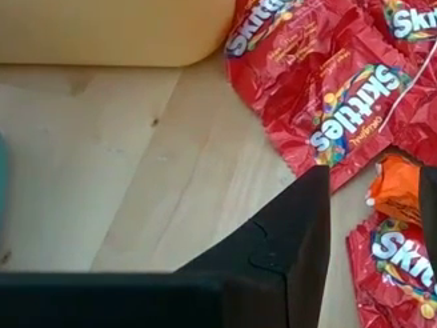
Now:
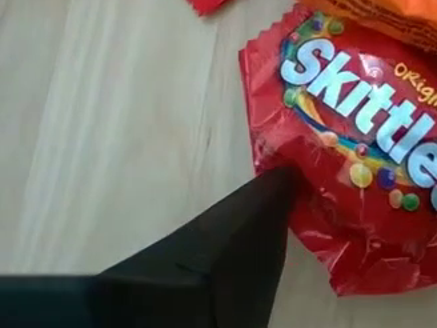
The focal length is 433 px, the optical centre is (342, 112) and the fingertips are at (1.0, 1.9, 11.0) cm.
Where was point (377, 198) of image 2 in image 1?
out of view
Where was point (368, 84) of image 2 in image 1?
[425, 259]
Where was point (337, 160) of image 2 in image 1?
[413, 302]
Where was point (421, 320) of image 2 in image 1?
out of view
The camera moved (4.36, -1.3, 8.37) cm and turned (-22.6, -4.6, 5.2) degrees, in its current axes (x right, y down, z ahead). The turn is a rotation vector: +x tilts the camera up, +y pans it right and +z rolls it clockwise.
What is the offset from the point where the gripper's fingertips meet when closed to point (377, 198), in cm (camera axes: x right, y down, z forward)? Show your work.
In image 1: out of view, so can't triangulate
Depth by eye ~ 9.8 cm
Right of the camera = (x - centre x) * depth / focal length = (377 - 342) * 9.8 / 433 = 0.8 cm
Down from the camera = (y - centre y) * depth / focal length = (198 - 112) * 9.8 / 433 = 1.9 cm
From the fingertips = (right, down, depth) - fingertips = (0.8, 1.9, 9.8) - (1.0, 1.9, 11.0) = (-0.2, 0.0, -1.2) cm
Is that point where the fingertips would close? yes
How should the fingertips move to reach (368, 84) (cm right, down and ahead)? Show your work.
In image 1: (425, 259)
Lens distortion: small
Corrected for the turn = (425, 259) rotated by (22.6, 4.6, -5.2) degrees = (462, 75)
Parallax in x = 462 - 368 = 94 px
Pixels from centre = 462 - 342 = 120 px
Depth = (focal length * move right - pixels from centre * move ahead) / parallax = (433 * 4.36 - 120 * 8.37) / 94 = (1887.88 - 1004.4) / 94 = 883.48 / 94 = 9.4 cm
Right of the camera = (x - centre x) * depth / focal length = (368 - 342) * 9.4 / 433 = 0.6 cm
Down from the camera = (y - centre y) * depth / focal length = (84 - 112) * 9.4 / 433 = -0.6 cm
From the fingertips = (right, down, depth) - fingertips = (0.6, -0.6, 9.4) - (1.0, 1.9, 11.0) = (-0.4, -2.5, -1.6) cm
Is that point where the fingertips would close? no
